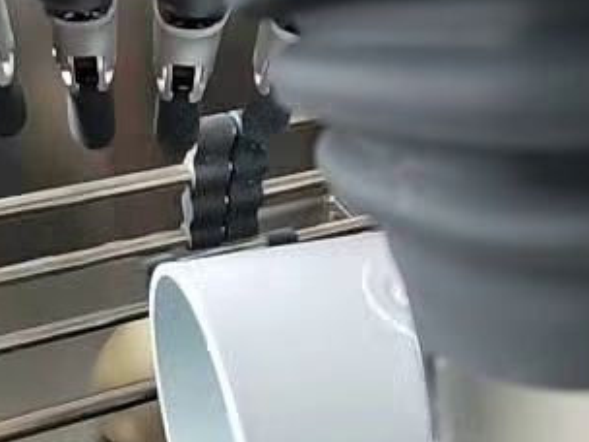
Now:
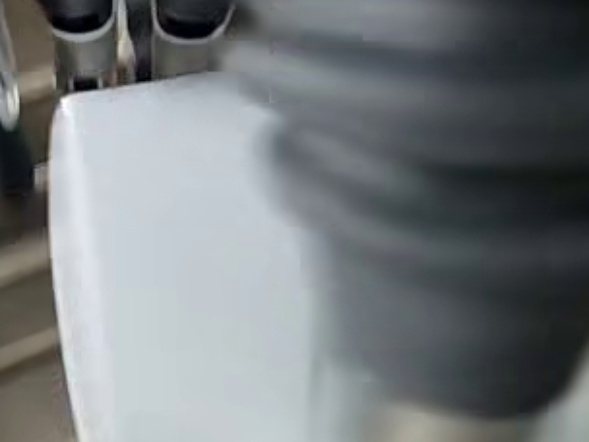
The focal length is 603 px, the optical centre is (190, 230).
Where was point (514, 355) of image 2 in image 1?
on the gripper
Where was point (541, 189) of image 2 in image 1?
on the gripper
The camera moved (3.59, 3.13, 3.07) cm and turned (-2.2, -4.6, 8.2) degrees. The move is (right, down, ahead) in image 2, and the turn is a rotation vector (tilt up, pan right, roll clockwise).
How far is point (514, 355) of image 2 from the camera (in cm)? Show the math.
Match in image 1: it moves with the camera, so can't triangulate
Estimated depth ≈ 6.9 cm
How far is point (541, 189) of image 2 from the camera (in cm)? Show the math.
Match in image 1: it moves with the camera, so can't triangulate
Estimated depth ≈ 5.8 cm
